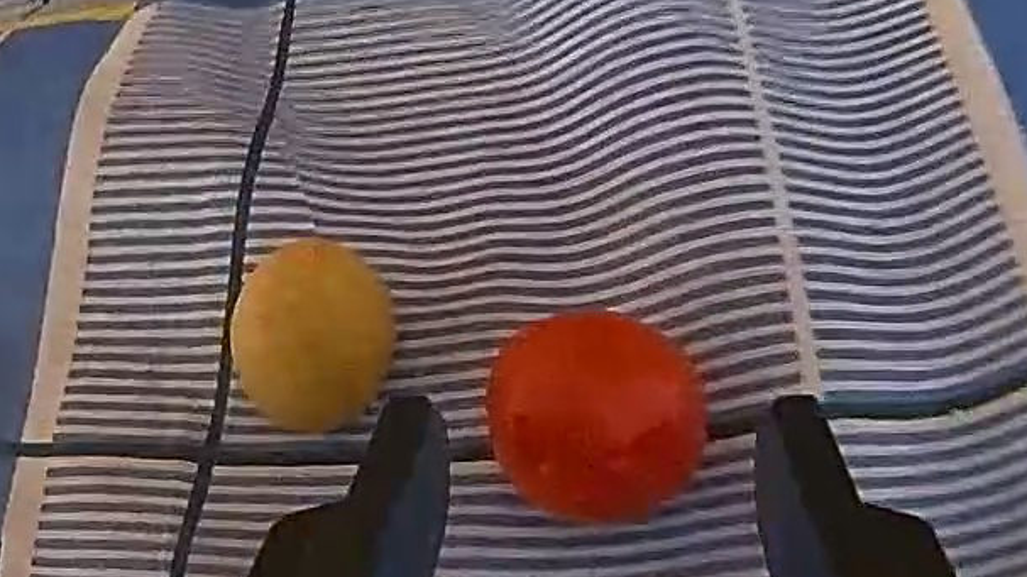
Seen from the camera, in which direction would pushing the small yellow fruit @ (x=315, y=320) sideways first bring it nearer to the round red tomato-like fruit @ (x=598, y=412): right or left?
Right.

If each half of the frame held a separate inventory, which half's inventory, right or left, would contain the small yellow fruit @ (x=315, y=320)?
Left.

